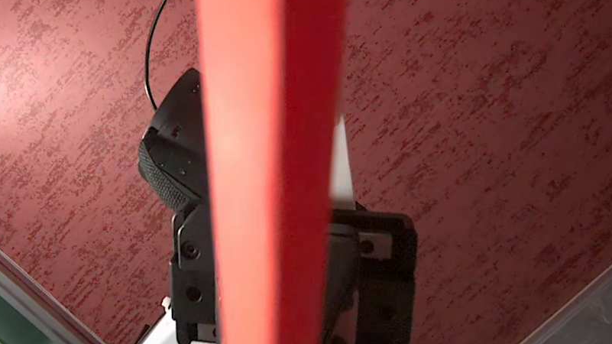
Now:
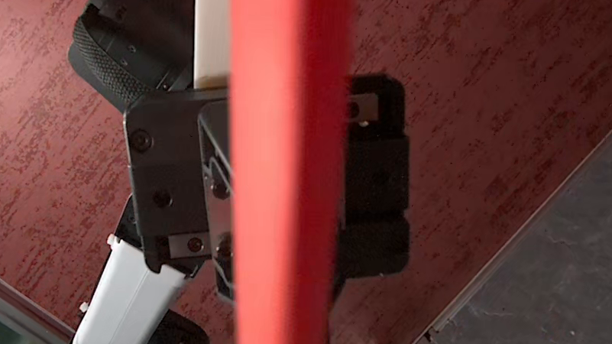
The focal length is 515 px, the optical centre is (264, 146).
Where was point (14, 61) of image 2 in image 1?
[80, 91]
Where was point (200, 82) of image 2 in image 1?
moved
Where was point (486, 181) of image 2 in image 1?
[537, 247]
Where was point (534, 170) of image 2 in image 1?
[590, 241]
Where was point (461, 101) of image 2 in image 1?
[516, 164]
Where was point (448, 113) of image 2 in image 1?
[501, 175]
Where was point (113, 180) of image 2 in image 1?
[162, 210]
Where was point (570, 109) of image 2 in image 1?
out of view
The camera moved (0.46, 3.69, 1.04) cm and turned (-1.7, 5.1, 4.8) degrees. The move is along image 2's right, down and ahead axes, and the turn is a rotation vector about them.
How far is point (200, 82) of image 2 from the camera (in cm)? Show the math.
In image 1: it moved, so can't triangulate
Depth ≈ 19.1 cm
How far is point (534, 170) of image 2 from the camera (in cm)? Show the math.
In image 1: (590, 241)
Lens distortion: small, but non-square pixels can throw off triangulation
Depth ≈ 82.1 cm
